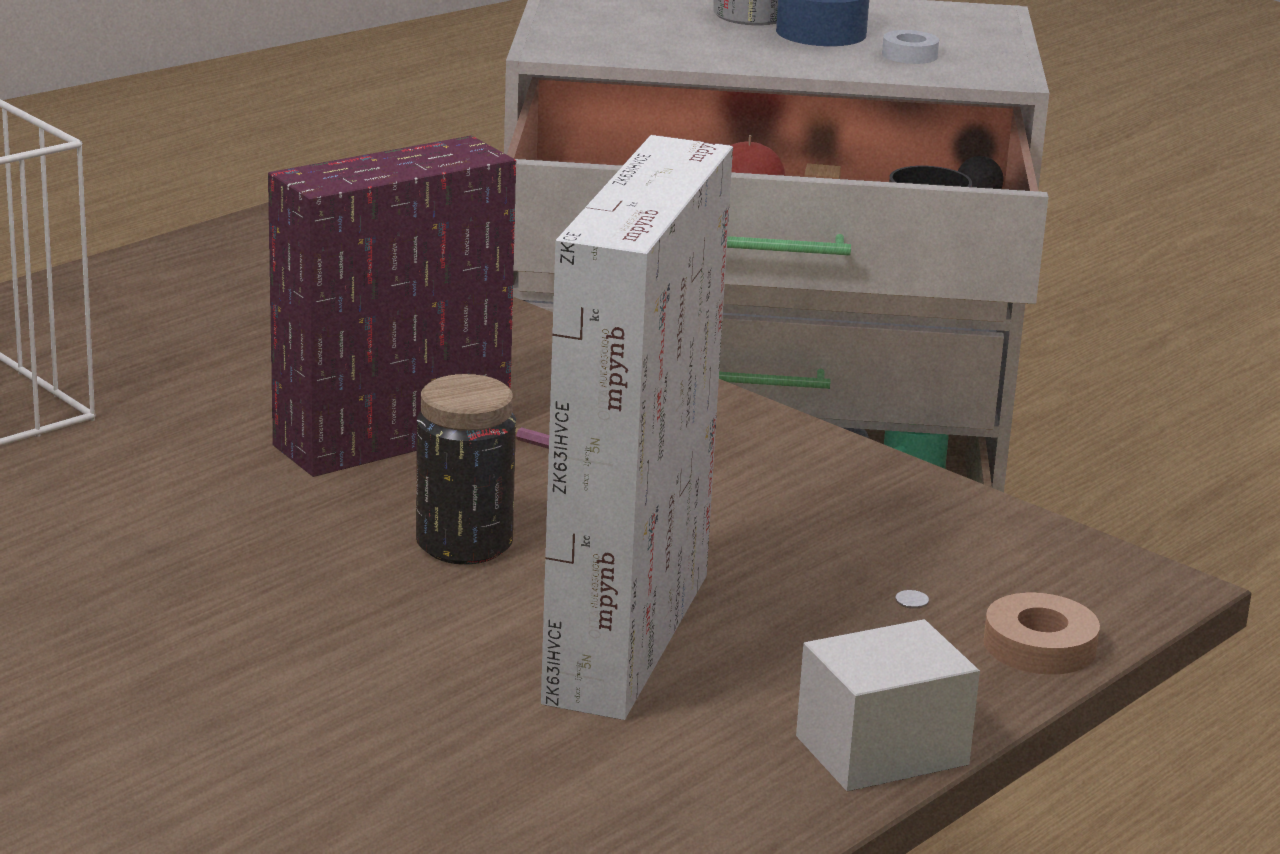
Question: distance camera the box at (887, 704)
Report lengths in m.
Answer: 1.50

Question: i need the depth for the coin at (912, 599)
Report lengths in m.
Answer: 1.72

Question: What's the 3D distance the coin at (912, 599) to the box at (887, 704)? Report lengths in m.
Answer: 0.23

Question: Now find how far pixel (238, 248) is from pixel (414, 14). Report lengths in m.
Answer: 2.90

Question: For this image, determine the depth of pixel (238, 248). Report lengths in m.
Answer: 2.23

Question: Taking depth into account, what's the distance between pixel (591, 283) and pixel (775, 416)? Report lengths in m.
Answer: 0.53

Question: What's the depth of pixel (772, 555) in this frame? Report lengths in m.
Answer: 1.77

